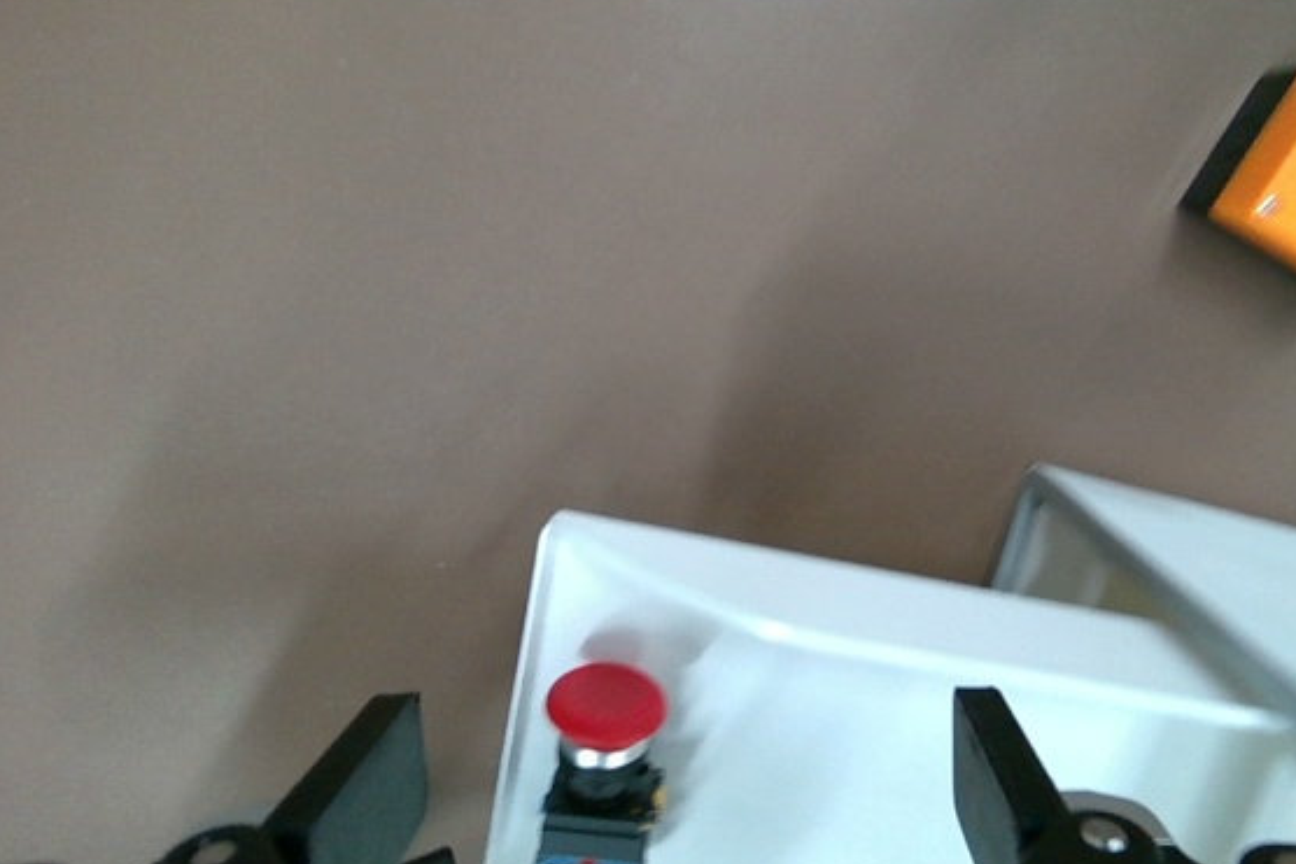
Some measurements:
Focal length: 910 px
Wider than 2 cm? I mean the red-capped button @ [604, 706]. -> Yes
